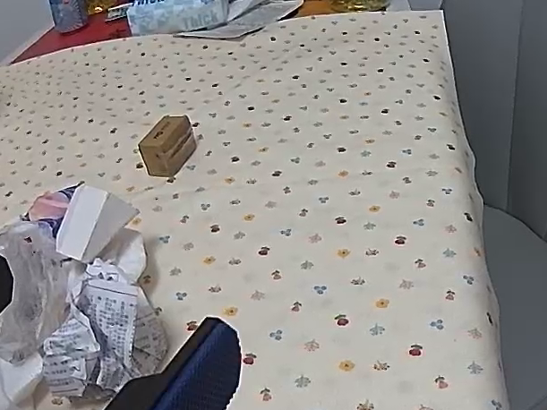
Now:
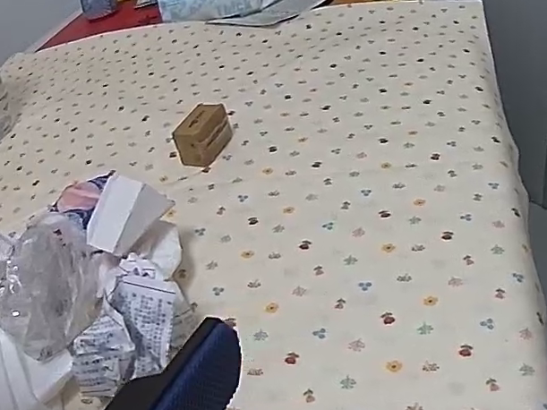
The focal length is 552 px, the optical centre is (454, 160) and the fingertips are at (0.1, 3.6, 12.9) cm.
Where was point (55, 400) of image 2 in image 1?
[28, 401]
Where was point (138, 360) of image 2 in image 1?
[103, 361]
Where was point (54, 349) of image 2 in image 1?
[25, 352]
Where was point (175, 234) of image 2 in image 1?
[140, 242]
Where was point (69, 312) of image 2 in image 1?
[39, 317]
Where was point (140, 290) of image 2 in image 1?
[104, 293]
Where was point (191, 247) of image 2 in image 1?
[155, 254]
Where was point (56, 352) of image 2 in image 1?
[28, 354]
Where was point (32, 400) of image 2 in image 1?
[5, 401]
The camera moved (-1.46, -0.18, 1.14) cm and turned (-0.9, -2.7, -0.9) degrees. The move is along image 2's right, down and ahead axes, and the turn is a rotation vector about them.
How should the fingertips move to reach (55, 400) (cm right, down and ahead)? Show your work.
In image 1: (28, 401)
Lens distortion: too large to triangulate
Depth ≈ 21.9 cm
Right of the camera ≈ -21.6 cm
Down from the camera ≈ 13.0 cm
From the fingertips = (right, down, depth) - fingertips = (-21.6, 13.0, 21.9) - (0.1, 3.6, 12.9) = (-21.7, 9.4, 9.0) cm
Would closing now pinch that exact spot? no
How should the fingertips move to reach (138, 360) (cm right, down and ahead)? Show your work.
In image 1: (103, 361)
Lens distortion: too large to triangulate
Depth ≈ 21.6 cm
Right of the camera ≈ -14.9 cm
Down from the camera ≈ 9.4 cm
From the fingertips = (right, down, depth) - fingertips = (-14.9, 9.4, 21.6) - (0.1, 3.6, 12.9) = (-15.0, 5.8, 8.7) cm
Would closing now pinch that exact spot? no
